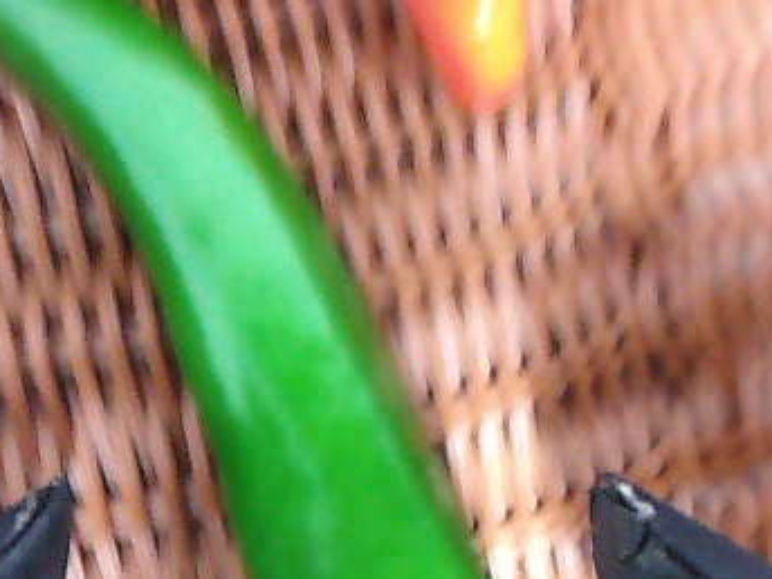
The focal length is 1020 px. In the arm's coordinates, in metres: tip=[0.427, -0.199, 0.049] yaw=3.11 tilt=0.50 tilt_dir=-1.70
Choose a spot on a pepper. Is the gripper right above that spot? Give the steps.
Pepper: pixel (297, 416)
Spot straight below the gripper: (334, 512)
Error right in the image ≈ -0.005 m
Error up in the image ≈ 0.013 m
Image right, in the arm's axes = (cos(yaw), sin(yaw)) = (cos(3.11), sin(3.11)) = (-1.000, 0.032)
Image up, in the arm's axes = (-sin(yaw), cos(yaw)) = (-0.032, -1.000)
Move = error right · image right + error up · image up = -0.005 · (-1.000, 0.032) + 0.013 · (-0.032, -1.000) = (0.005, -0.013) m
Target = tip + move = (0.427, -0.199) + (0.005, -0.013) = (0.432, -0.212) m
Length of the move = √(0.005² + (-0.013)²) = 0.014 m
Lined up (within 0.02 m)? 0.014 < 0.02, so yes
